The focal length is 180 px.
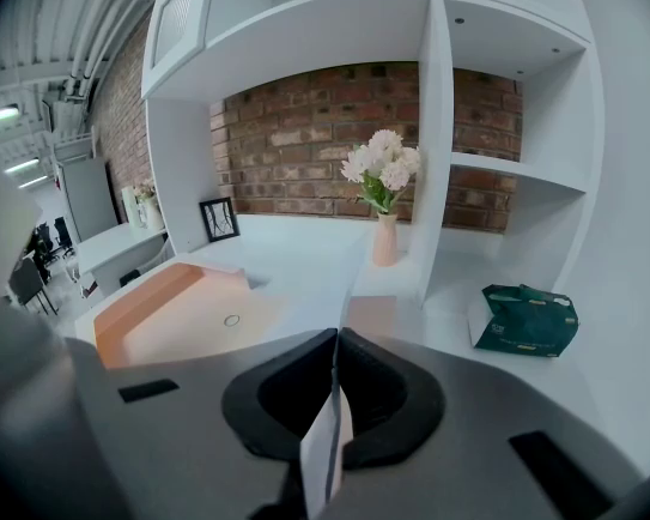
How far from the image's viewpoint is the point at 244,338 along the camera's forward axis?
0.904 ft

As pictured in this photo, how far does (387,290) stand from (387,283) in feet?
0.084

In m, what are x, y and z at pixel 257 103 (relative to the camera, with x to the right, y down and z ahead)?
(-0.247, -0.536, 0.489)

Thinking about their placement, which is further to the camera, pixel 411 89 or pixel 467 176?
pixel 467 176

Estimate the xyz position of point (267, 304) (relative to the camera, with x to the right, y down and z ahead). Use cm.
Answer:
(-11.1, 8.7, 34.4)

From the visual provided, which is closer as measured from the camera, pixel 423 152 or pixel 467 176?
pixel 423 152

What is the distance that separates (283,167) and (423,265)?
1.796 feet

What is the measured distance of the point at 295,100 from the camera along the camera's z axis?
1.478ft

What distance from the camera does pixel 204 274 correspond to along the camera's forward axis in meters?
0.436

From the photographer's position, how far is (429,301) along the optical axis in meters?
0.308

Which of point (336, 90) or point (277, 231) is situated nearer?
point (336, 90)

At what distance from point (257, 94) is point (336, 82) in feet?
0.950

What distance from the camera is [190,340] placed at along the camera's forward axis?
0.870ft

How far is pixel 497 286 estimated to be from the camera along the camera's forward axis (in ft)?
0.720

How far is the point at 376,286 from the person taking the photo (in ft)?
1.230

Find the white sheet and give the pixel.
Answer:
(323, 451)

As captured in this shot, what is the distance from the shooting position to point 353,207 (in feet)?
1.863

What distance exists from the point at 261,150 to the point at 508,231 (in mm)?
825
